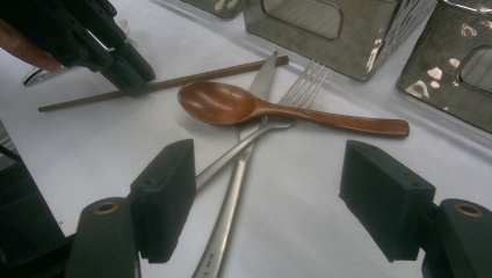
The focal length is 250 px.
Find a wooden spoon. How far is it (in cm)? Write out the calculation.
Location: (217, 102)
Endpoints: (179, 98), (407, 127)
Apparent size = √((407 − 179)² + (127 − 98)²) = 230 px
Physical size ≈ 18.2 cm
Distance from the camera = focal length × physical size / apparent size = 250 × 18.2 / 230 = 19.8 cm
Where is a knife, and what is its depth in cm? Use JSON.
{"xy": [209, 265], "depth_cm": 15.6}
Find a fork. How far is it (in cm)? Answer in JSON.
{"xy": [301, 94], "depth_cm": 22.8}
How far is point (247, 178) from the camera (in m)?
0.188
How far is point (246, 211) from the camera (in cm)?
17.4
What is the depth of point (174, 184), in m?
0.076
